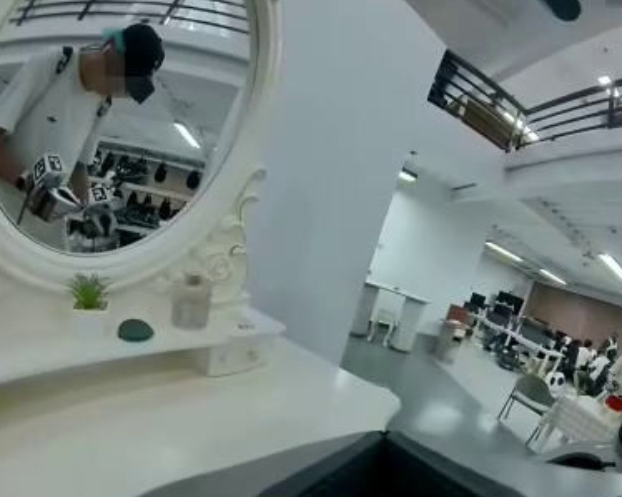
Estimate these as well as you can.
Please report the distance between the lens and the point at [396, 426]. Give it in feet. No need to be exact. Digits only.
5

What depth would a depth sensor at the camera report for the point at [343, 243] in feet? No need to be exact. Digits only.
3

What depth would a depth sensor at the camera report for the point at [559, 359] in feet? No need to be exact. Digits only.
10

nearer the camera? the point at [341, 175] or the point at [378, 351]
point at [341, 175]

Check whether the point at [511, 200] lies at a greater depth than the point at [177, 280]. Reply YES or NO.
YES.

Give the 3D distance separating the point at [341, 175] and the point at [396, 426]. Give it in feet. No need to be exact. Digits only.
5

